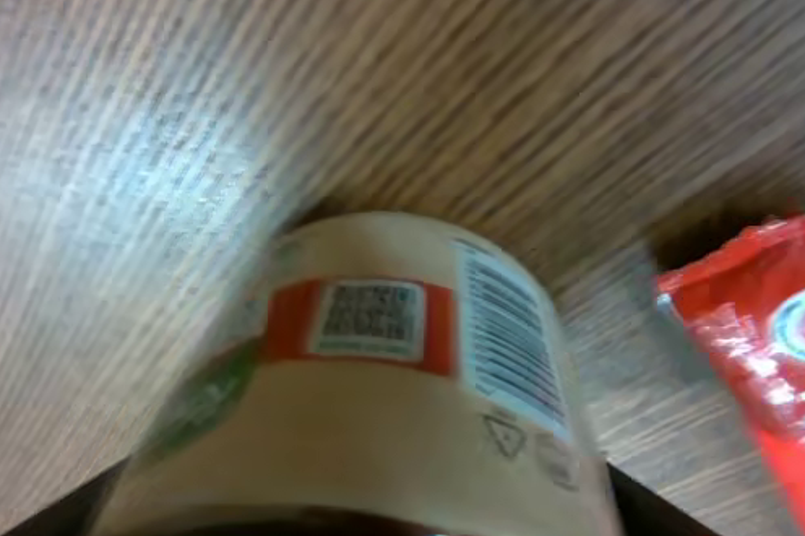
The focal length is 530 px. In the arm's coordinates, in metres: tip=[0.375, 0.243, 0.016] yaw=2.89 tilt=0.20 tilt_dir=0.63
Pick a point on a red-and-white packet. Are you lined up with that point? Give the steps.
Red-and-white packet: at (781, 302)
Spot straight below the gripper: (383, 366)
Error right in the image ≈ 0.065 m
Error up in the image ≈ 0.032 m
Image right, in the arm's axes = (cos(yaw), sin(yaw)) = (cos(2.89), sin(2.89)) = (-0.969, 0.249)
Image up, in the arm's axes = (-sin(yaw), cos(yaw)) = (-0.249, -0.969)
Move = error right × image right + error up × image up = 0.065 × (-0.969, 0.249) + 0.032 × (-0.249, -0.969) = (-0.071, -0.015) m
Goal = tip + move = (0.375, 0.243) + (-0.071, -0.015) = (0.304, 0.228) m
Distance to move = √((-0.071)² + (-0.015)²) = 0.073 m
Lined up (within 0.02 m)? 0.073 ≥ 0.02, so no
